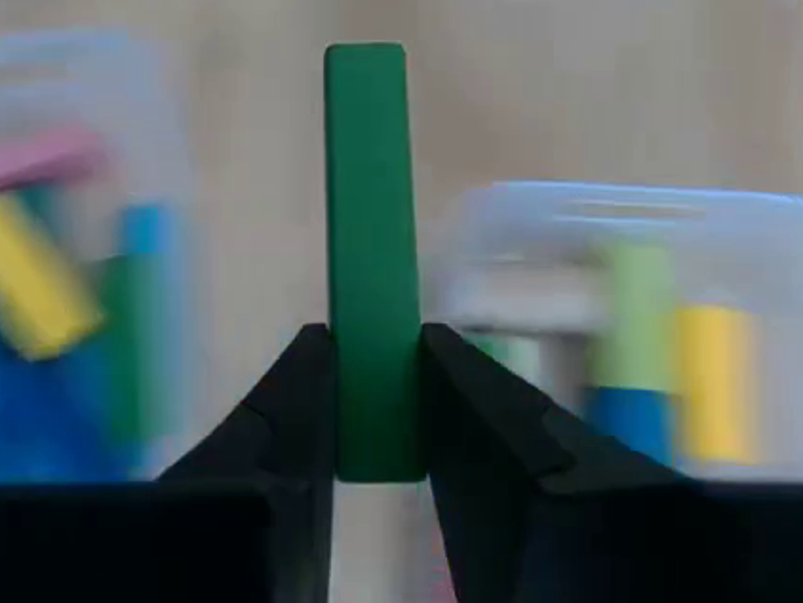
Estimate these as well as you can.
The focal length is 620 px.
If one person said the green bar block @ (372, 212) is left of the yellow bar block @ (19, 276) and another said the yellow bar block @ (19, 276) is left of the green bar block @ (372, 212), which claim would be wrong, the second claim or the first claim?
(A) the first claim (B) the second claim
(A) the first claim
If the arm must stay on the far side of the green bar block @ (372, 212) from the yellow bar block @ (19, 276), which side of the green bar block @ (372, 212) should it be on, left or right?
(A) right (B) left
(A) right
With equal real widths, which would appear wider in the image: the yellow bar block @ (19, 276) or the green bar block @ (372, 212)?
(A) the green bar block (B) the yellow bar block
(A) the green bar block
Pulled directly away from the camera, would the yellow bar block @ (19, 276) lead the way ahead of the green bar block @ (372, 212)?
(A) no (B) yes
(B) yes
